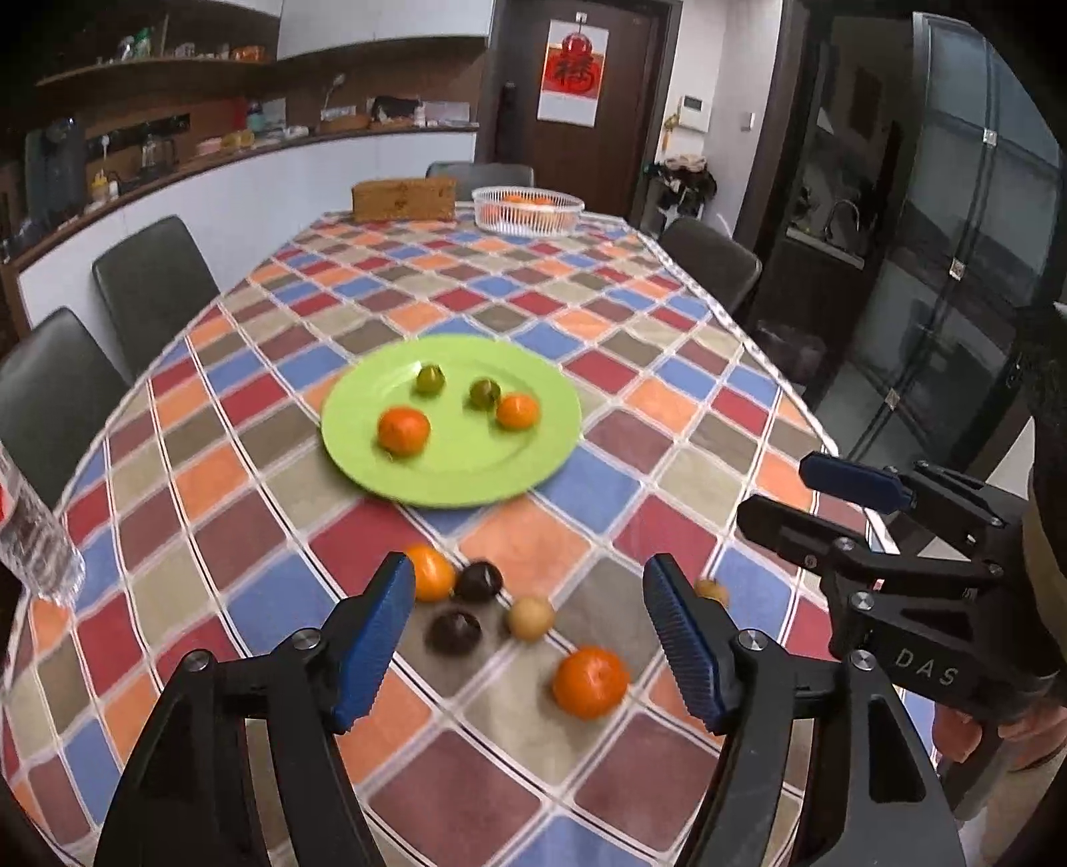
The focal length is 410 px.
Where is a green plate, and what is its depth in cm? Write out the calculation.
Location: (472, 461)
Endpoints: (321, 421), (580, 421)
Apparent size = 580 - 321 = 259 px
Actual size ≈ 21.5 cm
Depth = focal length * actual size / apparent size = 410 * 21.5 / 259 = 34.0 cm
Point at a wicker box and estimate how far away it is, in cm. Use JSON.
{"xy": [420, 197], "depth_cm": 80.6}
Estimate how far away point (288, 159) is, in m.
1.27
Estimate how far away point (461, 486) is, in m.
0.28
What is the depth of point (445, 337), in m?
0.41
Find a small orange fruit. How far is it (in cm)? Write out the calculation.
Location: (401, 425)
Endpoints: (377, 431), (429, 431)
Apparent size = 429 - 377 = 52 px
Actual size ≈ 3.9 cm
Depth = focal length * actual size / apparent size = 410 * 3.9 / 52 = 30.8 cm
